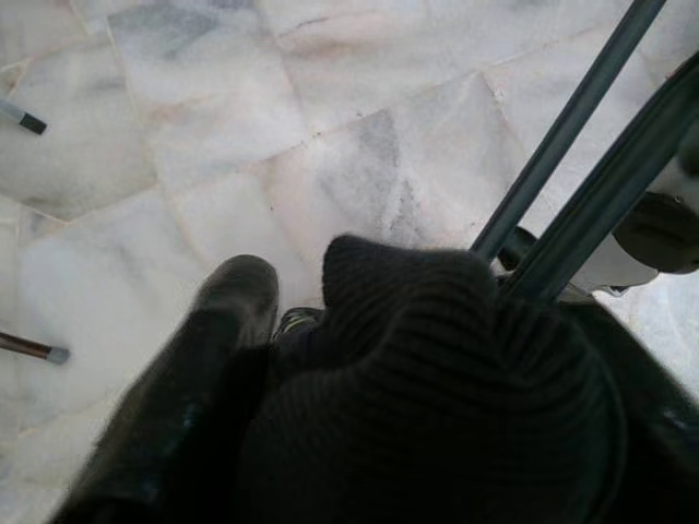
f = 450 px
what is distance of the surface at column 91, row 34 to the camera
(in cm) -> 78
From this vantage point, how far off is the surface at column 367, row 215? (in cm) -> 73
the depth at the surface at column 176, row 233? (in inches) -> 28
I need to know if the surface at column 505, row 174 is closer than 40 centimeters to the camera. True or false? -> false
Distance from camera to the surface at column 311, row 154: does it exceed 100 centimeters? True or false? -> false
